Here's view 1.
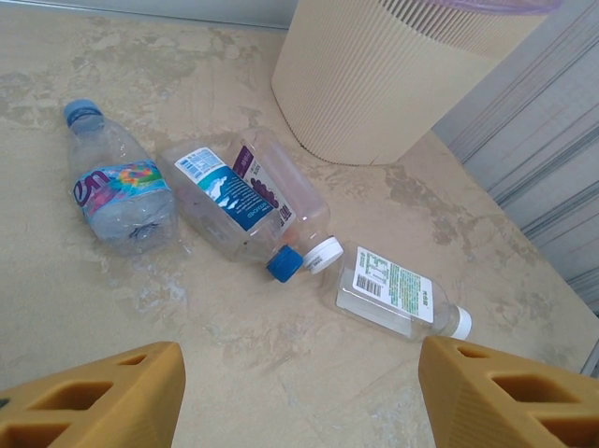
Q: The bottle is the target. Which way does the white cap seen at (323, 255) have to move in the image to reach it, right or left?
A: left
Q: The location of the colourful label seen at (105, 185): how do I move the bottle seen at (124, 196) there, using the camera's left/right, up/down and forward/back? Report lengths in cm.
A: left: 1.5, up: 0.8 and forward: 0.0
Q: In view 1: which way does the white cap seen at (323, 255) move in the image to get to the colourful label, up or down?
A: up
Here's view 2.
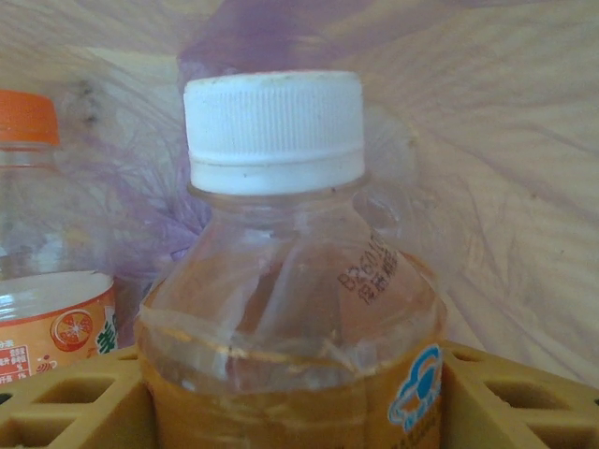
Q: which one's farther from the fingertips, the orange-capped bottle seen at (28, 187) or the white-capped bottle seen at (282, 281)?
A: orange-capped bottle
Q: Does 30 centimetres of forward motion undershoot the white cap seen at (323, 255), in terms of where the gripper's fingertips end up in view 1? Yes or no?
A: No.
